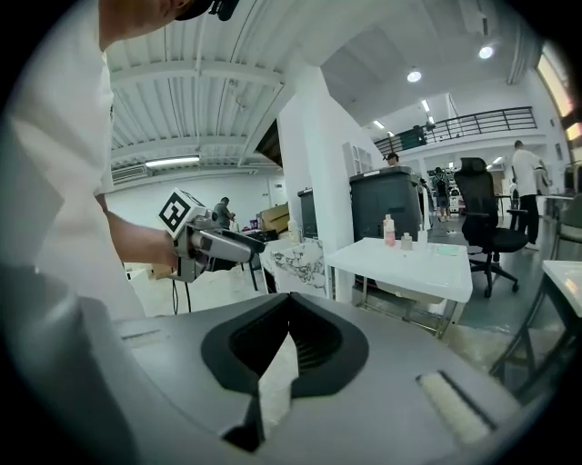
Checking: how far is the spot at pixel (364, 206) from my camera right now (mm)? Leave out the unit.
1102

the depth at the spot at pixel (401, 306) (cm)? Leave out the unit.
81.3

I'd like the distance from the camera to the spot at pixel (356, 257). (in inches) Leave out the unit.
28.4

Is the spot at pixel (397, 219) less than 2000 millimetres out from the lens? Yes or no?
Yes.

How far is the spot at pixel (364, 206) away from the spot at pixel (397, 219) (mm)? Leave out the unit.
299

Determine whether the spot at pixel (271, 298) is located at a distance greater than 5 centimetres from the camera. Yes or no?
Yes.

